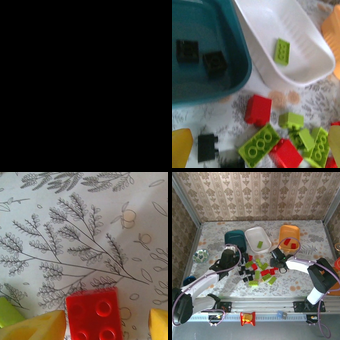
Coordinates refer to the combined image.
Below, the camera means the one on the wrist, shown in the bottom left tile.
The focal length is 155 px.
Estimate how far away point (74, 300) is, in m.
0.094
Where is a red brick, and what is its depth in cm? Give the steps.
Position in the image: (93, 320)
Edges: (69, 326), (121, 319)
Size in pixels = sqrt((121 - 69)^2 + (326 - 319)^2) = 52 px
Physical size: about 3.1 cm
Depth = focal length * physical size / size in pixels = 155 * 3.1 / 52 = 9.2 cm
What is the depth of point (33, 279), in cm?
11.8
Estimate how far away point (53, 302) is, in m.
0.115
